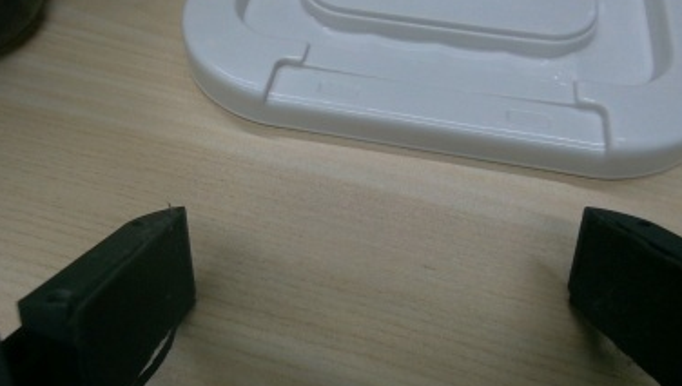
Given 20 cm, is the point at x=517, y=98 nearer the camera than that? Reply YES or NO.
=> YES
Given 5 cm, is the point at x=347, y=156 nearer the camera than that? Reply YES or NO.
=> NO
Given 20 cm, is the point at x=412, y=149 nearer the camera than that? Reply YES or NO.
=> YES
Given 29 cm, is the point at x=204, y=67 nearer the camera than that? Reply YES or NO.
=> YES
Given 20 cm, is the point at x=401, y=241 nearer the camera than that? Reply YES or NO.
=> YES
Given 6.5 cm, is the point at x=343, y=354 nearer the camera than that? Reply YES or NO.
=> NO
